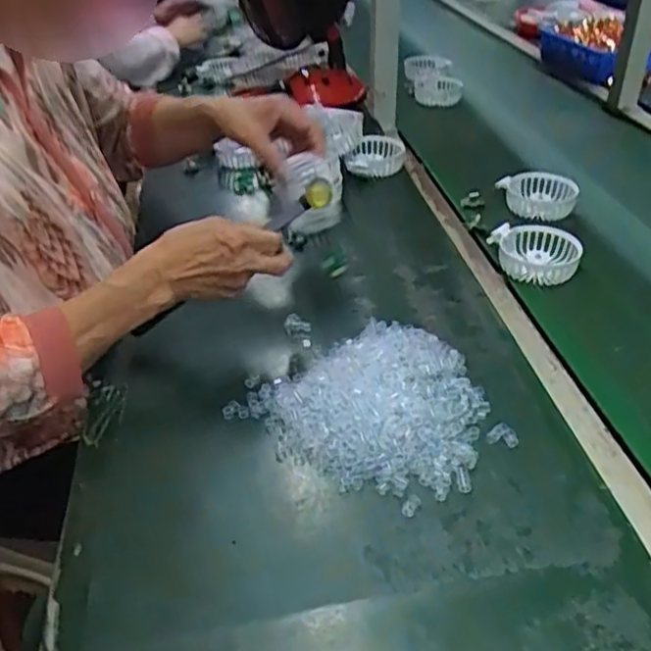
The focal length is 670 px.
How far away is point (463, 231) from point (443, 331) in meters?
0.232

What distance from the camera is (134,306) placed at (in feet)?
2.010

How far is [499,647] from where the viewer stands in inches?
16.65

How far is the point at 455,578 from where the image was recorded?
1.532 ft

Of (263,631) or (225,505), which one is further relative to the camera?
(225,505)

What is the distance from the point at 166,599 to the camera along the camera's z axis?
47.4 cm

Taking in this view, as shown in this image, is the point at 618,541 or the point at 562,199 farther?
the point at 562,199

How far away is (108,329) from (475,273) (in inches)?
16.54

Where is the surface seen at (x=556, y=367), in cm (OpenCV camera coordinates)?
(22.5, 4.1, 65.0)

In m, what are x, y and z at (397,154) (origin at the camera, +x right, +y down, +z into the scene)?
(0.114, -0.271, 1.054)

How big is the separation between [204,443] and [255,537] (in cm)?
11.8

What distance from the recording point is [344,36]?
4.247ft

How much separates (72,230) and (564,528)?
1.705 ft

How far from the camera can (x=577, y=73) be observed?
58.52 inches

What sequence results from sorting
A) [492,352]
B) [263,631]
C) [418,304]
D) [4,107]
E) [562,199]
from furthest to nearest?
[562,199], [418,304], [492,352], [4,107], [263,631]

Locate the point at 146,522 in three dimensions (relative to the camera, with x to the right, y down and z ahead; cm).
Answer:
(-14.0, 15.4, 52.3)

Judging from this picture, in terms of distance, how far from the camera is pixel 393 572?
474 millimetres

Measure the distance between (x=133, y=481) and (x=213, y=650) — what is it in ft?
0.544

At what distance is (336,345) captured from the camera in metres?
0.666

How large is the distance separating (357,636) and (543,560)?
0.144 metres

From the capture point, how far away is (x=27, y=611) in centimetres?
116.6

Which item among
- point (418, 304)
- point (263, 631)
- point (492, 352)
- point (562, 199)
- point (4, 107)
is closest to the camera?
point (263, 631)

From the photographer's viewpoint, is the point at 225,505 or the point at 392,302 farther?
the point at 392,302
